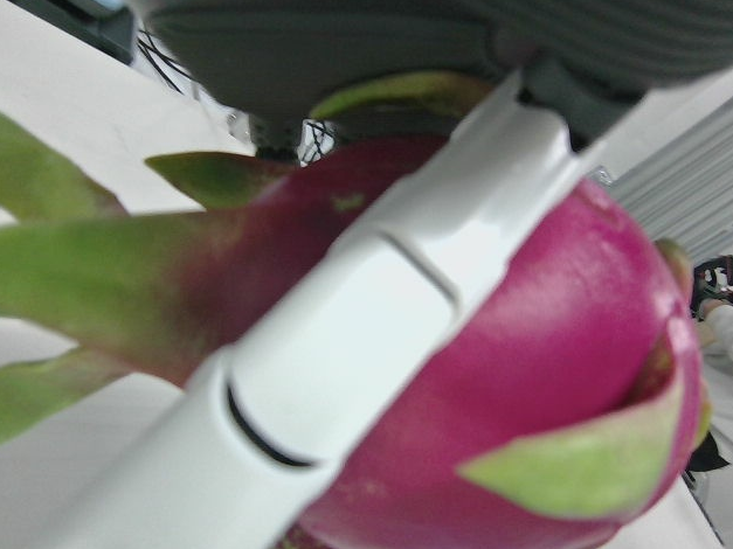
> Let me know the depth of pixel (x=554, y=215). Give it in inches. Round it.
~4 inches.
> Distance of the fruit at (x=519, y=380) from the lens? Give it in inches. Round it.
~3 inches.
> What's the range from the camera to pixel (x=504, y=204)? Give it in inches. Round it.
~3 inches.
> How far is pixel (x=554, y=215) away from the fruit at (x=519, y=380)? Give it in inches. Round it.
~1 inch.
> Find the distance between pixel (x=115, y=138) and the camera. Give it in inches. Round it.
~18 inches.
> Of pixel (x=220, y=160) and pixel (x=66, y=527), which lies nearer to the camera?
Pixel (x=66, y=527).
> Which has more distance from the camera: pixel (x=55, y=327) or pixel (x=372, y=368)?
Pixel (x=55, y=327).
